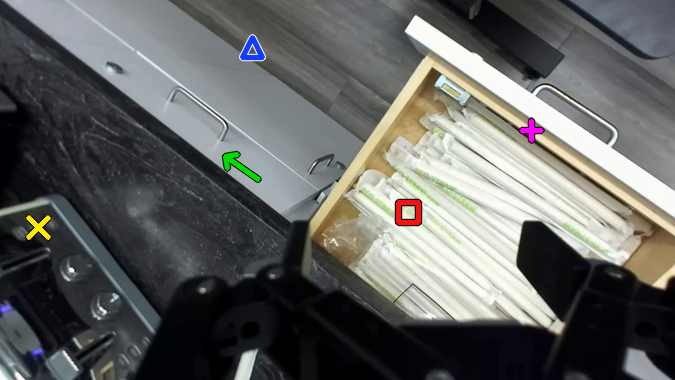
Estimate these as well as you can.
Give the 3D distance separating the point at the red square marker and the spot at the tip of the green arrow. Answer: 25.5 centimeters
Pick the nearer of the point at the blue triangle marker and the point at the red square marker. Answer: The point at the red square marker
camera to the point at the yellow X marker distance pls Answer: 45.7 centimeters
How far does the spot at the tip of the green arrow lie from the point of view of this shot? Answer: 51.9 centimeters
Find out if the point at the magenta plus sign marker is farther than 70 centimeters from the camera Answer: No
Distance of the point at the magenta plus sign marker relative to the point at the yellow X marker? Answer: 57.1 centimeters
